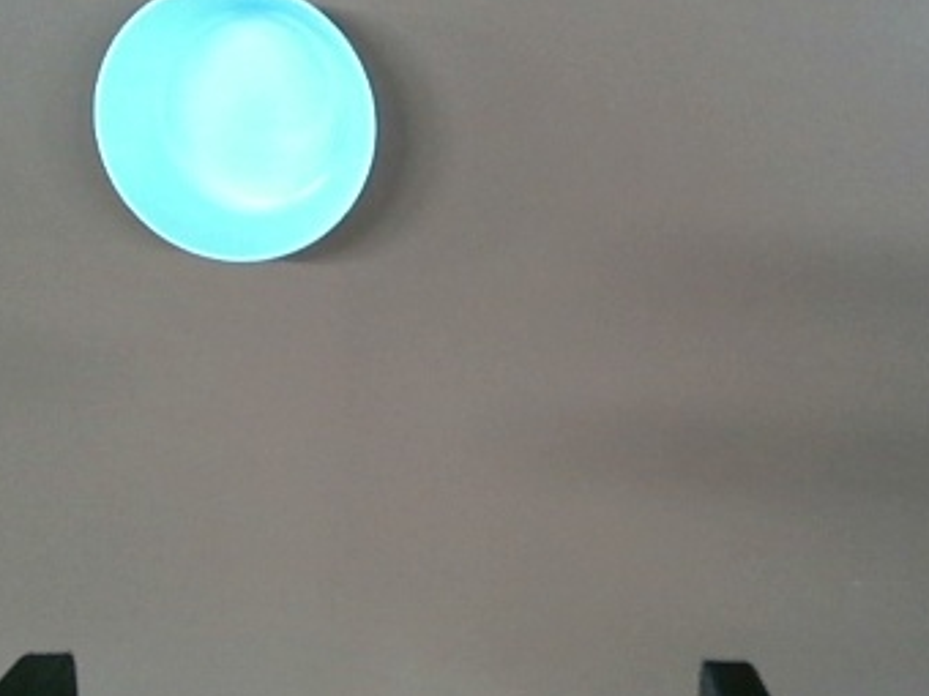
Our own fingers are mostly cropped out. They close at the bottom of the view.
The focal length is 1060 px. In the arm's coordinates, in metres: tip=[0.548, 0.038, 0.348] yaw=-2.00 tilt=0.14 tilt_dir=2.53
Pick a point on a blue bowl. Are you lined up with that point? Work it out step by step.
Blue bowl: at (236, 124)
Spot straight below the gripper: (457, 239)
Gap right in the picture ≈ -0.101 m
Gap up in the picture ≈ 0.056 m
Picture right, in the arm's axes = (cos(yaw), sin(yaw)) = (cos(-2.00), sin(-2.00)) = (-0.416, -0.909)
Picture up, in the arm's axes = (-sin(yaw), cos(yaw)) = (0.909, -0.416)
Move = gap right × picture right + gap up × picture up = -0.101 × (-0.416, -0.909) + 0.056 × (0.909, -0.416) = (0.093, 0.069) m
New position = tip + move = (0.548, 0.038) + (0.093, 0.069) = (0.641, 0.107) m
Length of the move = √(0.093² + 0.069²) = 0.116 m
Lined up (within 0.02 m)? 0.116 ≥ 0.02, so no
